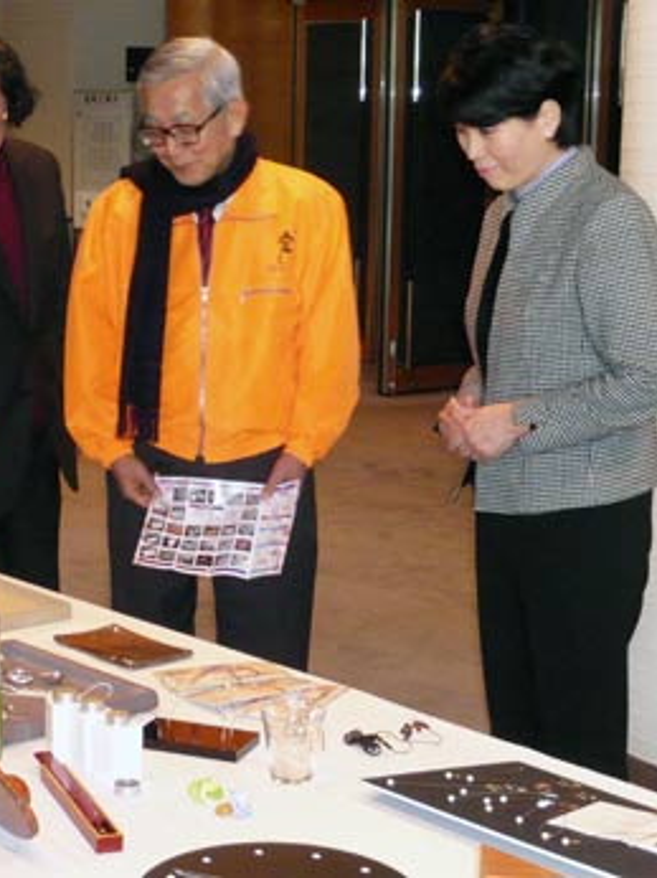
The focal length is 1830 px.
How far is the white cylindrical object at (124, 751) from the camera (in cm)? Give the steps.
Edge pixels: (125, 713), (127, 791)
True size ≈ 8.8 cm
Size in pixels = sqrt((127 - 125)^2 + (791 - 713)^2) = 78 px
Depth = focal length * true size / size in pixels = 1830 * 8.8 / 78 = 206.5 cm
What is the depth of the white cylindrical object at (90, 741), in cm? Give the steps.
Edge pixels: (93, 699), (89, 782)
True size ≈ 9.5 cm
Size in pixels = sqrt((93 - 89)^2 + (782 - 699)^2) = 83 px
Depth = focal length * true size / size in pixels = 1830 * 9.5 / 83 = 209.5 cm
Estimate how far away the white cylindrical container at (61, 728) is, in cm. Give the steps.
Edge pixels: (67, 689), (67, 766)
True size ≈ 9.0 cm
Size in pixels = 766 - 689 = 77 px
Depth = focal length * true size / size in pixels = 1830 * 9.0 / 77 = 213.9 cm
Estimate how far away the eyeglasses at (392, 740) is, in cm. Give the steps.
Edge pixels: (346, 745), (436, 731)
True size ≈ 11.1 cm
Size in pixels = sqrt((436 - 346)^2 + (745 - 731)^2) = 91 px
Depth = focal length * true size / size in pixels = 1830 * 11.1 / 91 = 223.2 cm
